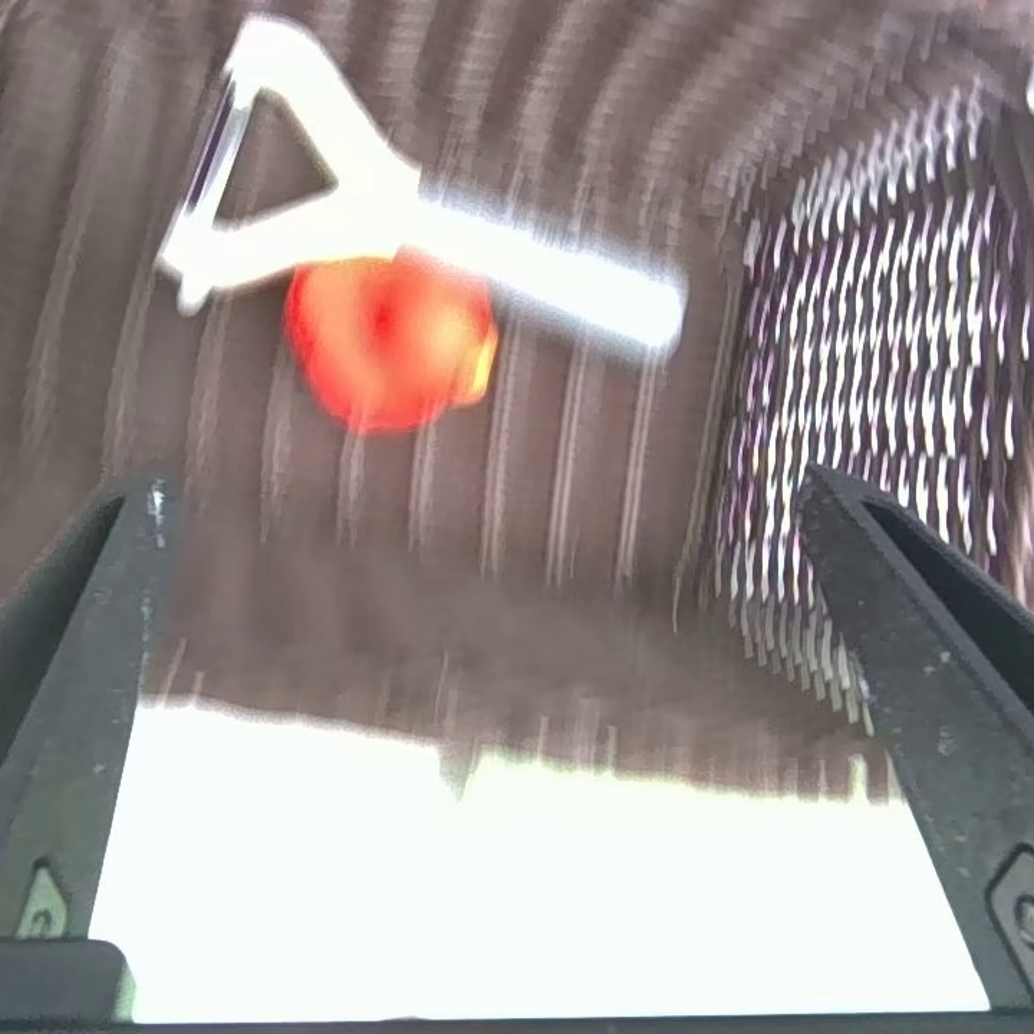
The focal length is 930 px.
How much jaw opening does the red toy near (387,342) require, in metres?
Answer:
0.063
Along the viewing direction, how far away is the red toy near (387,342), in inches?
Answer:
10.7
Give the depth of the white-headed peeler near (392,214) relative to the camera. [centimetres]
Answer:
27.3
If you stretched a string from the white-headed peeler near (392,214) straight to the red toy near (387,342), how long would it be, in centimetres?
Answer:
3.8
